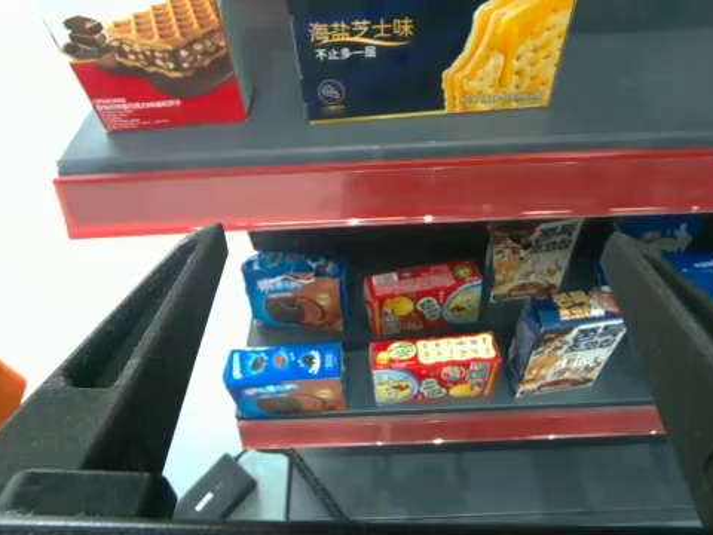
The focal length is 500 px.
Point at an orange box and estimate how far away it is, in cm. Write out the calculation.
Location: (427, 369)
Edges: (373, 374), (500, 362)
Size in pixels = sqrt((500 - 373)^2 + (374 - 362)^2) = 128 px
Actual size ≈ 14.7 cm
Distance from the camera = focal length * actual size / size in pixels = 500 * 14.7 / 128 = 57.4 cm
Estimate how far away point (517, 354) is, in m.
0.585
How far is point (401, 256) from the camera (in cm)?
66.9
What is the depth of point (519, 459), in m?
0.932
